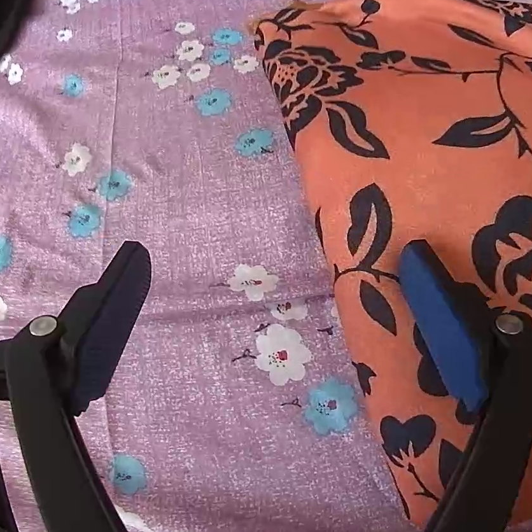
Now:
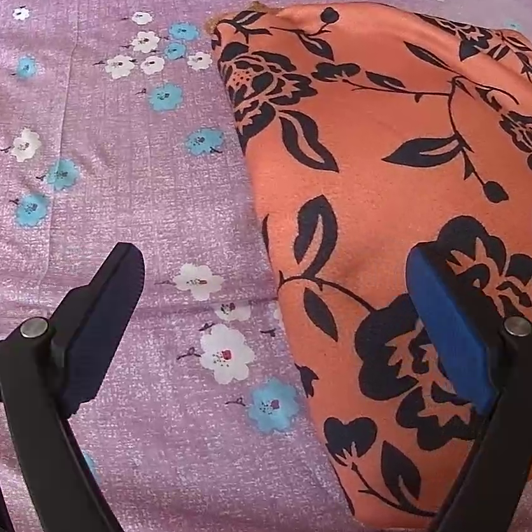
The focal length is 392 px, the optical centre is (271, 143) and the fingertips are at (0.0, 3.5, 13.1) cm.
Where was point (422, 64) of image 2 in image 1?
[468, 44]
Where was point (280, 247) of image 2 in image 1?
[334, 239]
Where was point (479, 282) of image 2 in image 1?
out of view
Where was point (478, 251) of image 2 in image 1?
out of view
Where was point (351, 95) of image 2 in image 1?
[398, 81]
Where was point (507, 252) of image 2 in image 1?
out of view
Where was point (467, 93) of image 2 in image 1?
[516, 68]
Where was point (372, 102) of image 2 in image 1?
[419, 86]
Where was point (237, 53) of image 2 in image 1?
[280, 50]
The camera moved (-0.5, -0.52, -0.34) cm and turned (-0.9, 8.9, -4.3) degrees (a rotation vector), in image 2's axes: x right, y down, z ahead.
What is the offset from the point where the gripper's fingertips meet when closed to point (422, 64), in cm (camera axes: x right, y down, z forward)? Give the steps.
In image 1: (468, 44)
Lens distortion: too large to triangulate
Depth by eye ≈ 19.8 cm
Right of the camera ≈ 8.2 cm
Down from the camera ≈ -4.3 cm
From the fingertips = (right, down, depth) - fingertips = (8.2, -4.3, 19.8) - (0.0, 3.5, 13.1) = (8.2, -7.8, 6.7) cm
If I closed now, would that point be between the fingertips? no
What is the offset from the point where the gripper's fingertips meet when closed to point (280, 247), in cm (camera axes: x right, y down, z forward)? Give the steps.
In image 1: (334, 239)
Lens distortion: too large to triangulate
Depth by eye ≈ 13.7 cm
Right of the camera = (x - centre x) × depth / focal length = (280 - 271) × 13.7 / 392 = 0.3 cm
Down from the camera = (y - centre y) × depth / focal length = (247 - 143) × 13.7 / 392 = 3.6 cm
From the fingertips = (right, down, depth) - fingertips = (0.3, 3.6, 13.7) - (0.0, 3.5, 13.1) = (0.3, 0.1, 0.6) cm
If I closed now, would that point be between the fingertips? maybe
